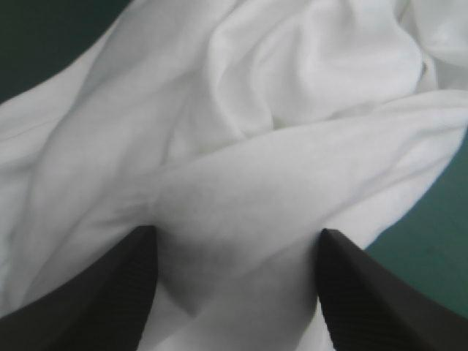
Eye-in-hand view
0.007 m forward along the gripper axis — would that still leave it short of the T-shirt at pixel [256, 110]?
Yes.
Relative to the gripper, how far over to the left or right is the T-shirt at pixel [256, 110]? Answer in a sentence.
The lateral shift required before the jaws line up with the T-shirt at pixel [256, 110] is 0.006 m to the right.
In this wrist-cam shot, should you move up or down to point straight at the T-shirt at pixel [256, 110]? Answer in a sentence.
Aiming the end effector at the T-shirt at pixel [256, 110] requires, in the camera image, a move up.
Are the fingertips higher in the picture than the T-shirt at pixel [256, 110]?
No.
